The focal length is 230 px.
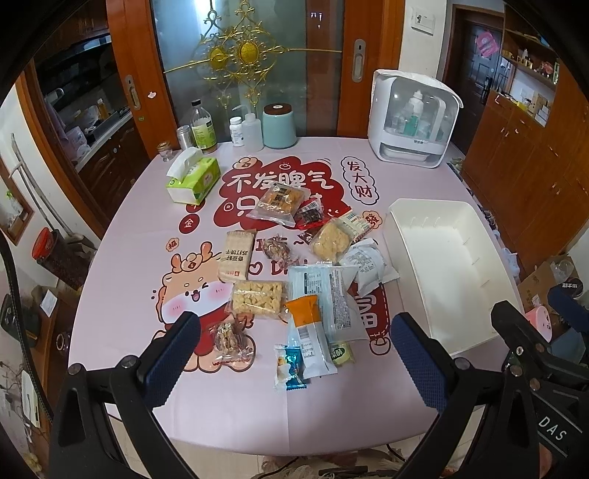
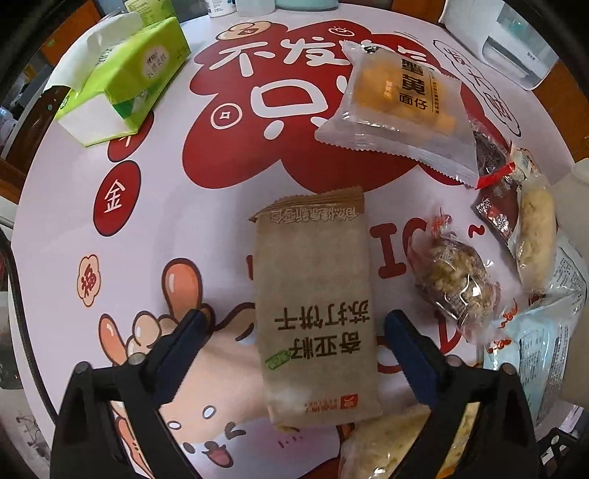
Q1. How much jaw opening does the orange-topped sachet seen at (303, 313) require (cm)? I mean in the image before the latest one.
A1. 4

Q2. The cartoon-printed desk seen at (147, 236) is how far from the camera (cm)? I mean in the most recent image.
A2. 12

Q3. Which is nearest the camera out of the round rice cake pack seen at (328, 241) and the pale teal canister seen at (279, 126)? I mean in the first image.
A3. round rice cake pack

